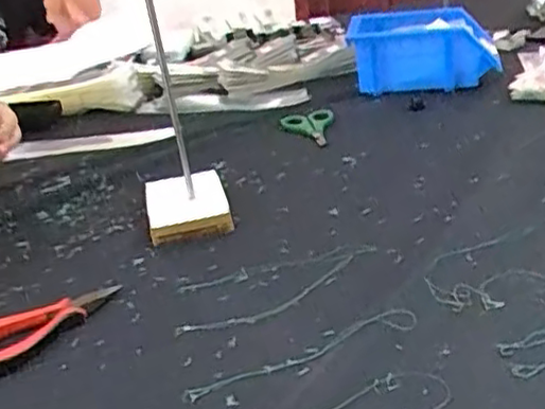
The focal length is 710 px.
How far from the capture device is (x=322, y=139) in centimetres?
76.4

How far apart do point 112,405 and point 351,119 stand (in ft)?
1.563

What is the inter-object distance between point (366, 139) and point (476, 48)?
8.68 inches

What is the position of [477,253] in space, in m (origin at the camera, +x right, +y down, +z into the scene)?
(0.152, 0.036, 0.525)

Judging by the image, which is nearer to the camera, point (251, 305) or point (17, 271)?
point (251, 305)

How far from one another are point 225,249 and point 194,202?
7.4cm

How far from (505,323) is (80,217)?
41.1 centimetres

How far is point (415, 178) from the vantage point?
2.124ft

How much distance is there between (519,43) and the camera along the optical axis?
1.008m

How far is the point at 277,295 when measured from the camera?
512 mm

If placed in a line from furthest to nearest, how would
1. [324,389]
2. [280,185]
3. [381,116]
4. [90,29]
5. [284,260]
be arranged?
[90,29]
[381,116]
[280,185]
[284,260]
[324,389]

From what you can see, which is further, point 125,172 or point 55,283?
point 125,172

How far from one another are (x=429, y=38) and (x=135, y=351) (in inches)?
22.82

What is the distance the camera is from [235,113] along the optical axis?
89.8 centimetres

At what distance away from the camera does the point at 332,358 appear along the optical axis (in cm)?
44.1

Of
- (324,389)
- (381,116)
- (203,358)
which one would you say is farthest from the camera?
(381,116)

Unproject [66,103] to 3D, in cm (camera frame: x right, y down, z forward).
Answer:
(-27.4, -13.4, 95.3)

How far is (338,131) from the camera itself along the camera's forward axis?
77.7 cm

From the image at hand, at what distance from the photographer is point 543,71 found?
0.826 metres

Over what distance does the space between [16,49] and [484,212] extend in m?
0.999

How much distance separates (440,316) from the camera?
18.26 inches

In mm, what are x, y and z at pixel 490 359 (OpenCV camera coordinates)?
(129, 92, 421)

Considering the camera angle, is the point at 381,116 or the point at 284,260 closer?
the point at 284,260
